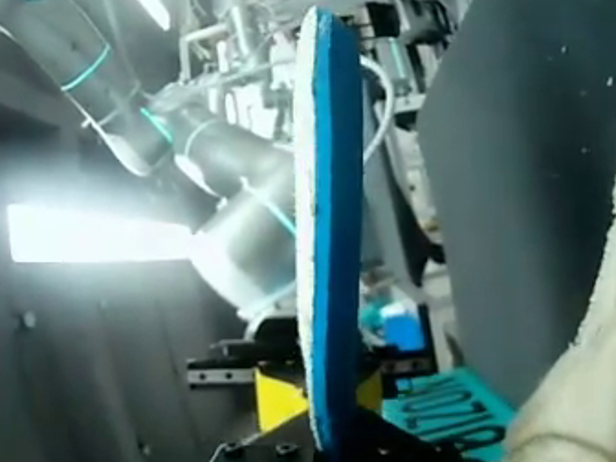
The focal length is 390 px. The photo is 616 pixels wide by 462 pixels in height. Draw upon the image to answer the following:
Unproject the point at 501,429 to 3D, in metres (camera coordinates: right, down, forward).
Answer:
(0.203, 0.208, 0.333)

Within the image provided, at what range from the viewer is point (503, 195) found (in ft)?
1.08

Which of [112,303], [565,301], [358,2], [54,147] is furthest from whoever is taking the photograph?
[112,303]

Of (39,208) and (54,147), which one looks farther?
(54,147)

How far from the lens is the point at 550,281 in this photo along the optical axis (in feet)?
0.85

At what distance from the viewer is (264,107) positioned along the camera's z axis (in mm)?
2112

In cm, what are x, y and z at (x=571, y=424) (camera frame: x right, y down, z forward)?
(10.4, 7.5, 11.3)

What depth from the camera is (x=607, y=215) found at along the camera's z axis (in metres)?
0.17

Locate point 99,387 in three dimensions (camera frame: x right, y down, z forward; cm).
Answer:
(-178.3, 124.7, 272.3)

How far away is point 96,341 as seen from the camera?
2794 millimetres

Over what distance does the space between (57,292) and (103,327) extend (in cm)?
59.5

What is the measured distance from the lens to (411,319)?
140.1cm

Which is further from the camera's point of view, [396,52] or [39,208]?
[396,52]

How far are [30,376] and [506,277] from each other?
305.2 centimetres

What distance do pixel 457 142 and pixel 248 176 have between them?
0.805 ft

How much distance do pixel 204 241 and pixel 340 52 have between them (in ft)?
1.08

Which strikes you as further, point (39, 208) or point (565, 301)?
point (39, 208)

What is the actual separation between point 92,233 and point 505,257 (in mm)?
2486

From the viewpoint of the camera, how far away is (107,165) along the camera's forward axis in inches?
151.72

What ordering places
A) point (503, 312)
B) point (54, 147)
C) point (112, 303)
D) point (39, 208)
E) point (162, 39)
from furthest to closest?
point (162, 39), point (112, 303), point (54, 147), point (39, 208), point (503, 312)

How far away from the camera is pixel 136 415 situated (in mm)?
3394

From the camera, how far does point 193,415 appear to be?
4.46 meters

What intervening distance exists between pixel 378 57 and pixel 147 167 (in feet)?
9.62
